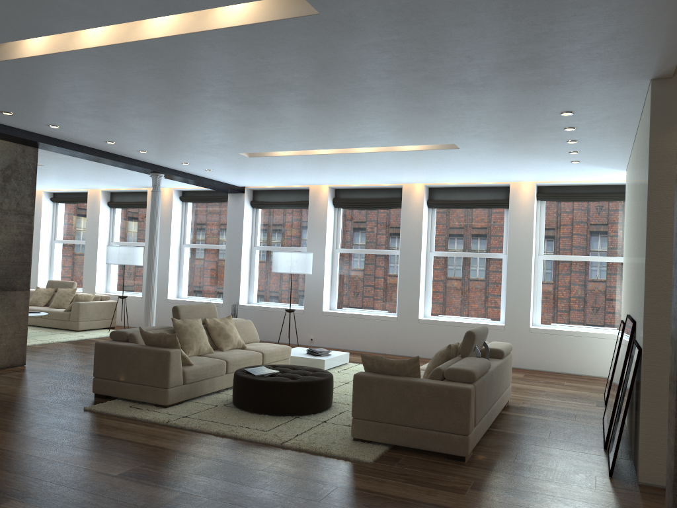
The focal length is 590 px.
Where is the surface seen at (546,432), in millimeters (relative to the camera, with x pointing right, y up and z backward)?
(1988, -1710, -5605)

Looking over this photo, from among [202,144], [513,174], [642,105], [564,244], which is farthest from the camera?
[564,244]

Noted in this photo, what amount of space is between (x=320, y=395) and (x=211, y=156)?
13.5 ft

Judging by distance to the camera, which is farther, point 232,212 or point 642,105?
point 232,212

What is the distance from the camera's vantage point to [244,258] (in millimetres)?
11765

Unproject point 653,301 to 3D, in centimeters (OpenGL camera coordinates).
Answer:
(232, -35, -431)

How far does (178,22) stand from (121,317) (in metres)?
8.84

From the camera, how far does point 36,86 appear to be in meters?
5.32

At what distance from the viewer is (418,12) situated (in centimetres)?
344

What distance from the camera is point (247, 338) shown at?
806 centimetres

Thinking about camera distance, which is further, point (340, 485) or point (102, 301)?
point (102, 301)

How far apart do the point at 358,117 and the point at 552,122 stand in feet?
6.24

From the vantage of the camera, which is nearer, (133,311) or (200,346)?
(200,346)

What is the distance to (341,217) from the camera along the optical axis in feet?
36.8

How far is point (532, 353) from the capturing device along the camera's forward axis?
9380 mm

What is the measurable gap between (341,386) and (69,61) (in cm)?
466

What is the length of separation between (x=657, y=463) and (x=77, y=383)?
596cm

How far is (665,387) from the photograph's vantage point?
4.26 metres

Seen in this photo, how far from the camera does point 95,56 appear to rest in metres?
4.44

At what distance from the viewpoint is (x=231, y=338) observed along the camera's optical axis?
7377 millimetres

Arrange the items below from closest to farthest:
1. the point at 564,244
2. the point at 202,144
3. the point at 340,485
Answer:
the point at 340,485
the point at 202,144
the point at 564,244

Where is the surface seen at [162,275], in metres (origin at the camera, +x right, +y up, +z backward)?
(-3.74, -0.46, -12.44)

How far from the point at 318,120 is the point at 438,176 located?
3600 mm
